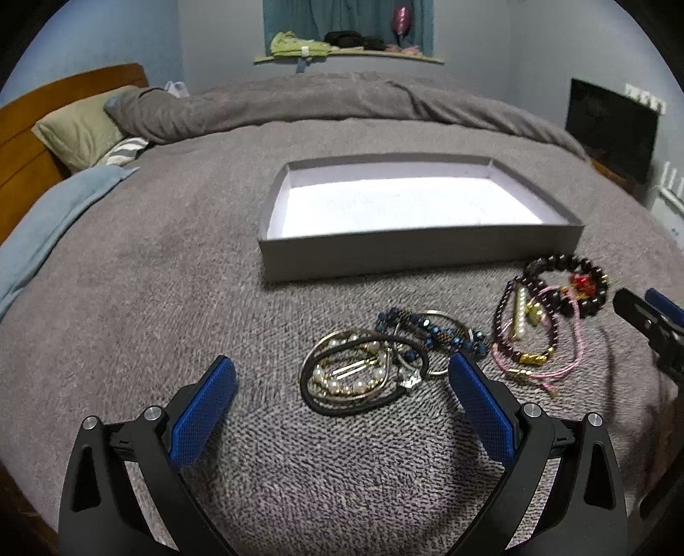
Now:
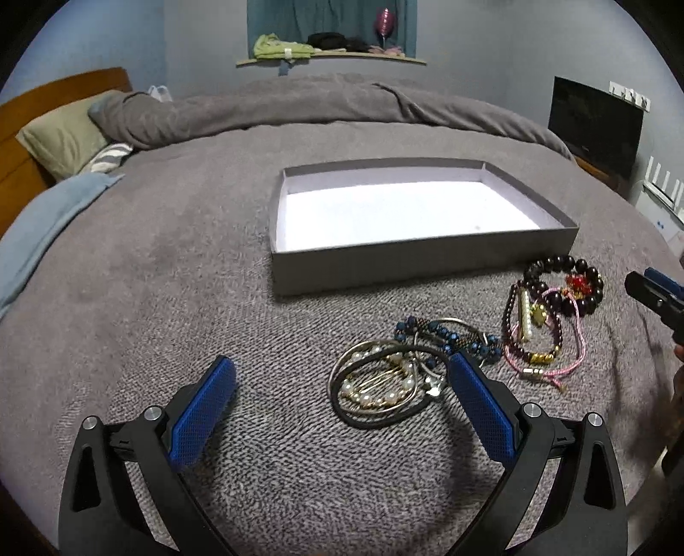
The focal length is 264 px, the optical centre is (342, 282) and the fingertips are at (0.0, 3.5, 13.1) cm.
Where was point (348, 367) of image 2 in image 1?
[322, 353]
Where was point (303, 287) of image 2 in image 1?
[292, 275]
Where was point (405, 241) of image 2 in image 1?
[397, 231]
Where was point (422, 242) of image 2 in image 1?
[416, 233]
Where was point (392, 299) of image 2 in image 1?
[378, 290]
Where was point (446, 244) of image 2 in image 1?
[442, 236]
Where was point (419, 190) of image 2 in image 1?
[425, 186]
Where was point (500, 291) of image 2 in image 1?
[495, 287]
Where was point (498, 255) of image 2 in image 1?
[497, 250]
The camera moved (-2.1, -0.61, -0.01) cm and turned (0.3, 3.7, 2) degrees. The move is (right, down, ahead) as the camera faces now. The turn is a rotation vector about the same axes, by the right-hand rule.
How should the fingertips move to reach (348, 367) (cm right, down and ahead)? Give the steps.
Same point in image 1: (322, 353)
Lens distortion: small
Corrected for the turn = (322, 353) rotated by (-0.3, -3.7, -2) degrees = (307, 356)
Disparity in x = 307 - 348 = -41 px
Pixels from centre = 307 - 342 = -35 px
Depth = (focal length * move right - pixels from centre * move ahead) / disparity = (264 * (-2.1) - (-35) * (-0.01)) / (-41) = (-554.4 - 0.35) / (-41) = -554.75 / (-41) = 13.5 cm
Right of the camera: about 0.3 cm
Down from the camera: about 4.5 cm
Offset = (right, down, depth) - fingertips = (0.3, 4.5, 13.5) - (0.0, 3.5, 13.1) = (0.3, 1.0, 0.4) cm
Would closing now pinch that exact spot? maybe
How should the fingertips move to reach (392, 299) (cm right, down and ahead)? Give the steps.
Same point in image 1: (378, 290)
Lens distortion: small
Corrected for the turn = (378, 290) rotated by (-0.3, -3.7, -2) degrees = (361, 290)
Disparity in x = 361 - 392 = -31 px
Pixels from centre = 361 - 342 = 19 px
Depth = (focal length * move right - pixels from centre * move ahead) / disparity = (264 * (-2.1) - 19 * (-0.01)) / (-31) = (-554.4 - (-0.19)) / (-31) = -554.21 / (-31) = 17.9 cm
Right of the camera = (x - centre x) * depth / focal length = (392 - 342) * 17.9 / 264 = 3.4 cm
Down from the camera = (y - centre y) * depth / focal length = (299 - 282) * 17.9 / 264 = 1.2 cm
Offset = (right, down, depth) - fingertips = (3.4, 1.2, 17.9) - (0.0, 3.5, 13.1) = (3.4, -2.3, 4.8) cm
Would closing now pinch that exact spot? no
